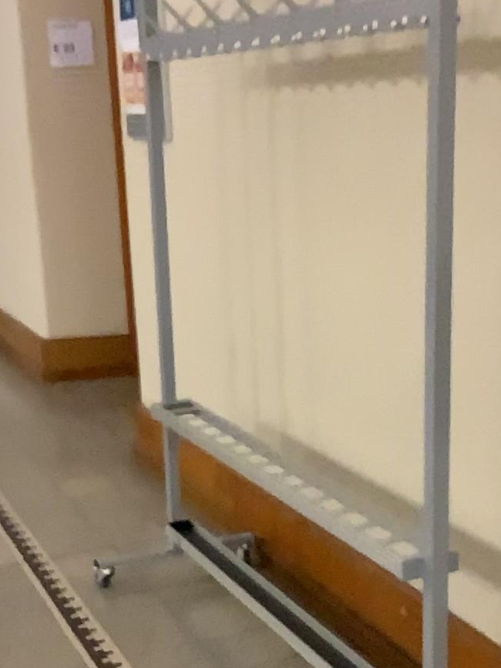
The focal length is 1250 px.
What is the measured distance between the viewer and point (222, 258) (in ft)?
12.9

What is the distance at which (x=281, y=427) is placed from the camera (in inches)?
141

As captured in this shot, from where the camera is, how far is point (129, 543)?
12.6 ft

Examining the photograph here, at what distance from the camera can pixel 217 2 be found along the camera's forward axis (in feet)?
10.2

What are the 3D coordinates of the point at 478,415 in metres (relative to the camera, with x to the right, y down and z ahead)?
(0.47, 0.17, 2.59)

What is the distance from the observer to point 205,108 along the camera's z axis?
396 cm

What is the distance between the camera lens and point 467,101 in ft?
8.22

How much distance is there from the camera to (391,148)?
113 inches

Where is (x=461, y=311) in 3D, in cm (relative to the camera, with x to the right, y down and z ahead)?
(44, -5, 259)

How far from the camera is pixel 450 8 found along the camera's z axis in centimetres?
216

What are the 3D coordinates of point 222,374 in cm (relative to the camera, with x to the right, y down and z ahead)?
(-9, 13, 405)

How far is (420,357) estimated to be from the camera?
2249 mm
